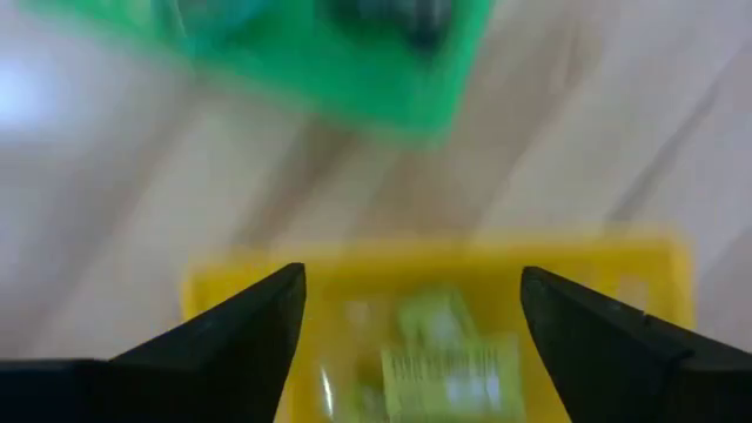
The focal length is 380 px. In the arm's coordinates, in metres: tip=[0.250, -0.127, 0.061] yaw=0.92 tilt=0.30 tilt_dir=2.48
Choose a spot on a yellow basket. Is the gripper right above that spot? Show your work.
Yellow basket: pixel (470, 252)
Going straight down, the gripper lands at: (402, 251)
Offset right in the image ≈ 0.029 m
Offset up in the image ≈ 0.000 m
Image right, in the arm's axes = (cos(yaw), sin(yaw)) = (cos(0.92), sin(0.92)) = (0.606, 0.796)
Image up, in the arm's axes = (-sin(yaw), cos(yaw)) = (-0.796, 0.606)
Move = offset right × image right + offset up × image up = 0.029 × (0.606, 0.796) + 0.000 × (-0.796, 0.606) = (0.018, 0.023) m
Goal = tip + move = (0.250, -0.127) + (0.018, 0.023) = (0.268, -0.104) m
Length of the move = √(0.018² + 0.023²) = 0.029 m
Lined up (within 0.02 m)? 0.029 ≥ 0.02, so no
